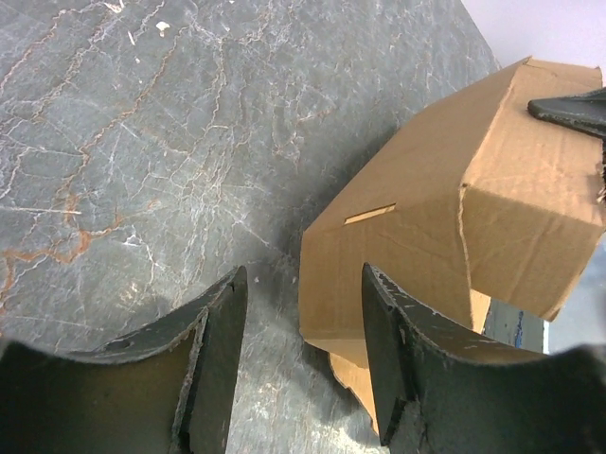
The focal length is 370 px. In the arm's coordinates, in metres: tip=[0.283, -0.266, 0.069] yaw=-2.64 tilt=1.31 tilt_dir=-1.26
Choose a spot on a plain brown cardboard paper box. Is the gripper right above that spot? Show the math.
Plain brown cardboard paper box: pixel (476, 205)
Spot straight below the gripper: (234, 300)
Error right in the image ~ 0.042 m
Error up in the image ~ 0.022 m
Image right, in the arm's axes = (cos(yaw), sin(yaw)) = (cos(-2.64), sin(-2.64)) = (-0.877, -0.481)
Image up, in the arm's axes = (-sin(yaw), cos(yaw)) = (0.481, -0.877)
Move = error right * image right + error up * image up = 0.042 * (-0.877, -0.481) + 0.022 * (0.481, -0.877) = (-0.026, -0.039) m
Goal = tip + move = (0.283, -0.266) + (-0.026, -0.039) = (0.257, -0.305) m
Length of the move = sqrt((-0.026)**2 + (-0.039)**2) = 0.047 m
Lined up (within 0.02 m)? 0.047 >= 0.02, so no
